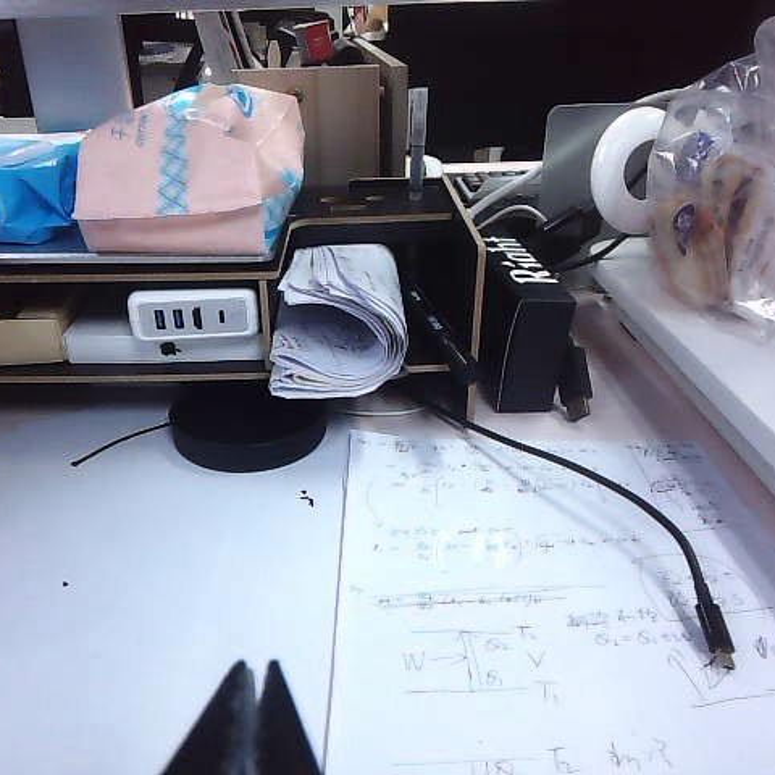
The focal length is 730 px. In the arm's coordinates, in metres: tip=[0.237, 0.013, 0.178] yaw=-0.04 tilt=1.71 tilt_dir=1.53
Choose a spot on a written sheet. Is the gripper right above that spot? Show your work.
Written sheet: at (520, 636)
Where the gripper would land: below the picture
Gap right in the picture: about 0.081 m
Gap up in the picture: about 0.176 m
Picture right, in the arm's axes = (cos(yaw), sin(yaw)) = (cos(-0.04), sin(-0.04)) = (0.999, -0.040)
Picture up, in the arm's axes = (-sin(yaw), cos(yaw)) = (0.040, 0.999)
Move = gap right * picture right + gap up * picture up = 0.081 * (0.999, -0.040) + 0.176 * (0.040, 0.999) = (0.088, 0.173) m
New position = tip + move = (0.237, 0.013) + (0.088, 0.173) = (0.325, 0.186) m
Distance to move = sqrt(0.088^2 + 0.173^2) = 0.194 m
Lined up (within 0.02 m)? 0.194 >= 0.02, so no
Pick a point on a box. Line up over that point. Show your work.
Box: at (7, 331)
Where the gripper would land: below the picture
Gap right in the picture: about -0.201 m
Gap up in the picture: about 0.353 m
Picture right, in the arm's axes = (cos(yaw), sin(yaw)) = (cos(-0.04), sin(-0.04)) = (0.999, -0.040)
Picture up, in the arm's axes = (-sin(yaw), cos(yaw)) = (0.040, 0.999)
Move = gap right * picture right + gap up * picture up = -0.201 * (0.999, -0.040) + 0.353 * (0.040, 0.999) = (-0.187, 0.361) m
New position = tip + move = (0.237, 0.013) + (-0.187, 0.361) = (0.050, 0.374) m
Distance to move = sqrt((-0.187)^2 + 0.361^2) = 0.407 m
Already lined up (within 0.02 m)? 0.407 >= 0.02, so no
